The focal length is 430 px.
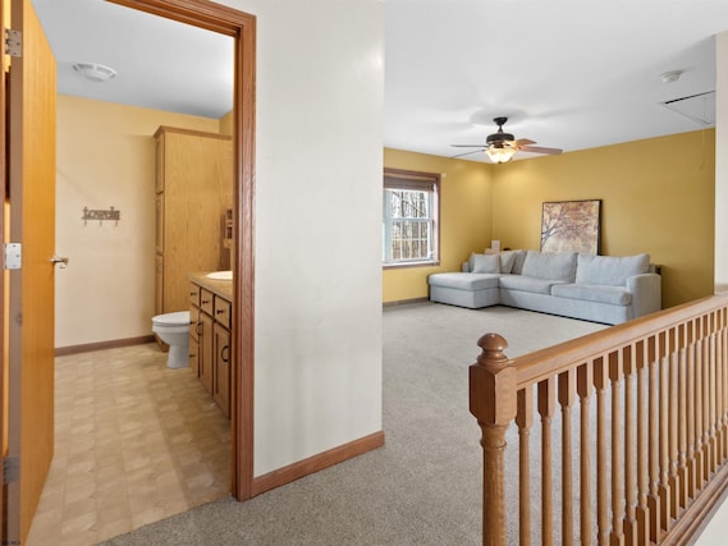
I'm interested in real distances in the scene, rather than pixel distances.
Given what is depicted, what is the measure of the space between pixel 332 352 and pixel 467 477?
0.87 meters

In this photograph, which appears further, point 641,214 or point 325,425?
point 641,214

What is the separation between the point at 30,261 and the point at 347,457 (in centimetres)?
162

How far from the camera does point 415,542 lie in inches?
63.0

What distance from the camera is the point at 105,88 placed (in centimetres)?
386

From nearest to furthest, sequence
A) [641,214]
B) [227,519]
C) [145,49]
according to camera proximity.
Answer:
[227,519], [145,49], [641,214]

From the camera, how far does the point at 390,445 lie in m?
2.34

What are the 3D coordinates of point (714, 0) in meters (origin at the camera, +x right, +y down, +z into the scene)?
(2.03, -1.58, 2.44)

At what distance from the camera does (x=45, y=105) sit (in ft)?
6.26

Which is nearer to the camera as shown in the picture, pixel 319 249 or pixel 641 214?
pixel 319 249

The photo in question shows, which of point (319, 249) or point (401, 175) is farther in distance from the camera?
point (401, 175)

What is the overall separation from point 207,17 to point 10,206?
39.7 inches

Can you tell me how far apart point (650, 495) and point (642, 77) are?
358cm

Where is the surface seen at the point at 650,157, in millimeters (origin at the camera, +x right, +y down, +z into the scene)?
(4080, -1638, 6013)

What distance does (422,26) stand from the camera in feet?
9.34

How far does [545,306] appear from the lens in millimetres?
6202

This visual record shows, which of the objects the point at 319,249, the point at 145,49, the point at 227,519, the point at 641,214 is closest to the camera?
the point at 227,519

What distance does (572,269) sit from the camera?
652 centimetres

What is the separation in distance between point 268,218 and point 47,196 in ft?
3.28

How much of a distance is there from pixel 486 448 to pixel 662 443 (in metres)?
1.11

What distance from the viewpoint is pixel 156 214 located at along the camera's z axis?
4491 mm

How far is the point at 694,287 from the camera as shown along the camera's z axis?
18.7 feet

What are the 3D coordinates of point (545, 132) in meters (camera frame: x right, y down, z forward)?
(2.44, -1.89, 5.70)
